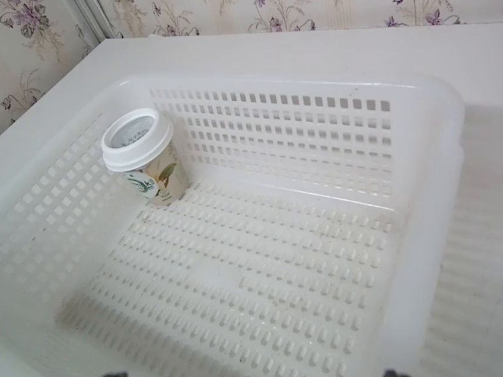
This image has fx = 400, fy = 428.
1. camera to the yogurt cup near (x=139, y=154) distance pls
approximately 37.5 centimeters
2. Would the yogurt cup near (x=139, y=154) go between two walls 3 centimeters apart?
no
